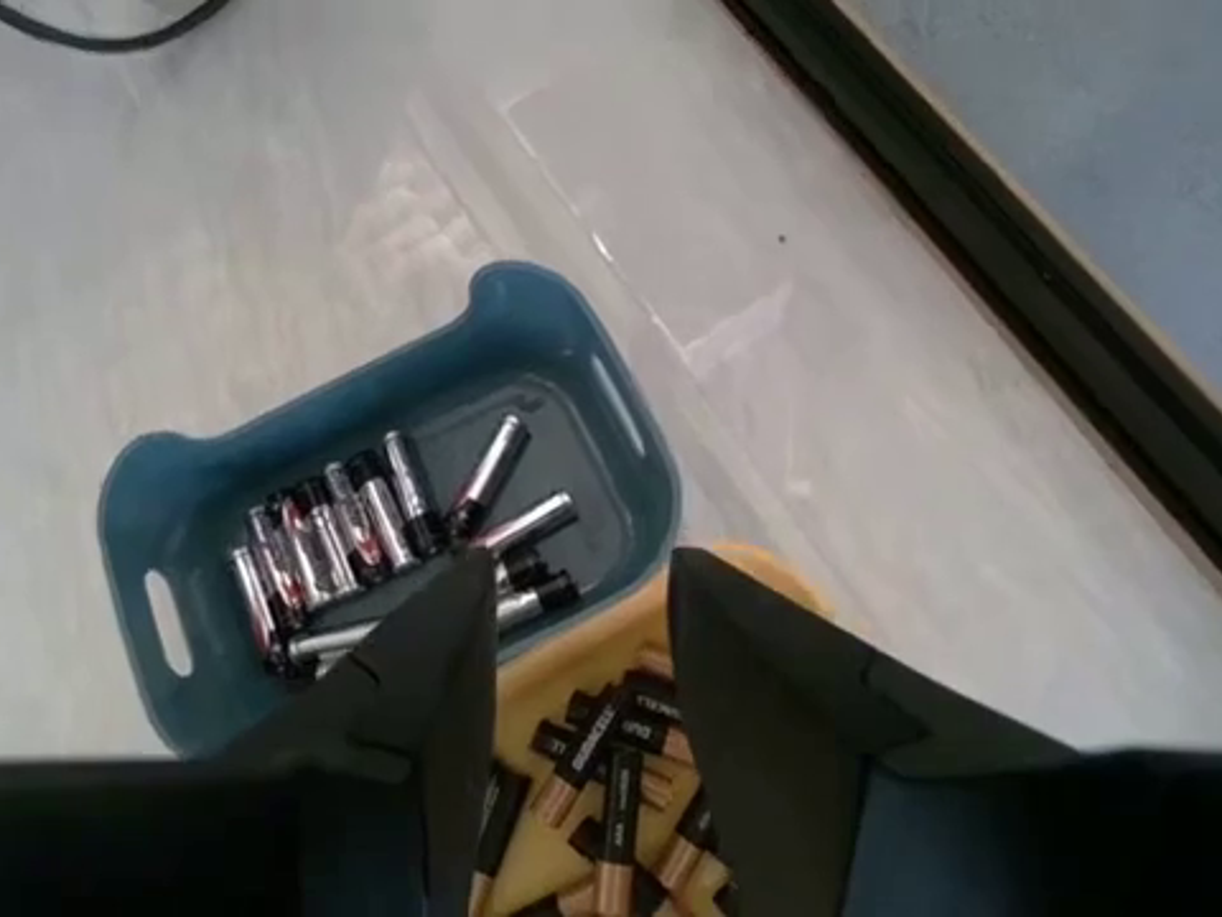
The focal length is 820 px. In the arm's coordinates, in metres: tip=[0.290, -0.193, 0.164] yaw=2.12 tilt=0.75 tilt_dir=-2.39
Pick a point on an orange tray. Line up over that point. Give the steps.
Orange tray: pixel (617, 765)
Where the gripper would land: (631, 697)
Gap right in the image ≈ -0.006 m
Gap up in the image ≈ -0.019 m
Image right, in the arm's axes = (cos(yaw), sin(yaw)) = (cos(2.12), sin(2.12)) = (-0.522, 0.853)
Image up, in the arm's axes = (-sin(yaw), cos(yaw)) = (-0.853, -0.522)
Move = gap right * image right + gap up * image up = -0.006 * (-0.522, 0.853) + (-0.019) * (-0.853, -0.522) = (0.019, 0.005) m
Goal = tip + move = (0.290, -0.193) + (0.019, 0.005) = (0.309, -0.188) m
Length of the move = sqrt(0.019^2 + 0.005^2) = 0.01965 m
Lined up before the move (within 0.02 m)? 0.01965 < 0.02, so yes
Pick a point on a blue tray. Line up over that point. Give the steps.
Blue tray: pixel (383, 548)
Where the gripper would land: (631, 697)
Gap right in the image ≈ -0.079 m
Gap up in the image ≈ 0.049 m
Image right, in the arm's axes = (cos(yaw), sin(yaw)) = (cos(2.12), sin(2.12)) = (-0.522, 0.853)
Image up, in the arm's axes = (-sin(yaw), cos(yaw)) = (-0.853, -0.522)
Move = gap right * image right + gap up * image up = -0.079 * (-0.522, 0.853) + 0.049 * (-0.853, -0.522) = (-0.001, -0.093) m
Goal = tip + move = (0.290, -0.193) + (-0.001, -0.093) = (0.289, -0.286) m
Length of the move = sqrt((-0.001)^2 + (-0.093)^2) = 0.093 m
Lined up before the move (within 0.02 m)? 0.093 >= 0.02, so no
